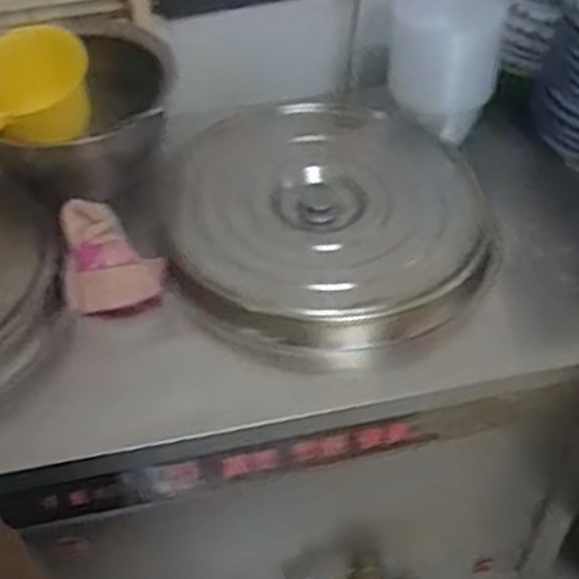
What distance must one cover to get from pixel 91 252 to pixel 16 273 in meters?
0.095

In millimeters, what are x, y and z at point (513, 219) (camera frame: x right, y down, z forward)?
(307, -96, 1236)

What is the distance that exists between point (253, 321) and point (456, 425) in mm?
265

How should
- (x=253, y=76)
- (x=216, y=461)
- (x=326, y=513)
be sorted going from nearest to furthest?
(x=216, y=461), (x=326, y=513), (x=253, y=76)

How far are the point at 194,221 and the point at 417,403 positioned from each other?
397mm

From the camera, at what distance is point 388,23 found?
1.318 m

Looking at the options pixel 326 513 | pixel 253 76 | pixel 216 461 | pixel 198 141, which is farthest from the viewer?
pixel 253 76

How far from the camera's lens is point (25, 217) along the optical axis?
1145 mm

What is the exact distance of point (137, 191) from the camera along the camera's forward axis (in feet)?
3.782

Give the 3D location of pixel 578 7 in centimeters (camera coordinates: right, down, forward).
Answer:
(35.1, -34.4, 111.2)

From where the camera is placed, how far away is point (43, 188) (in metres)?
1.143

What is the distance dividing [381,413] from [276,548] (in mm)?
325

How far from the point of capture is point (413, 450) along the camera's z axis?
108.3 cm

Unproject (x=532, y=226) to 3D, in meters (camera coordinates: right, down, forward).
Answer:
(0.330, -0.086, 1.228)

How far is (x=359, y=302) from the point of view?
1.038 m

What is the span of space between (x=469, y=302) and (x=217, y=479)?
35.6 cm

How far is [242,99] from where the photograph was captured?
1.479 meters

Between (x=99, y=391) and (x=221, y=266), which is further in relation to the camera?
(x=221, y=266)

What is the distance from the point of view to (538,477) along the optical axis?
3.839ft

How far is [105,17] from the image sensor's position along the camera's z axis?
126.2 cm

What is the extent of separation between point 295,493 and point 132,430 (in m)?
0.285

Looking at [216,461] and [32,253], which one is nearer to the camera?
[216,461]

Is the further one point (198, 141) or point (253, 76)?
point (253, 76)
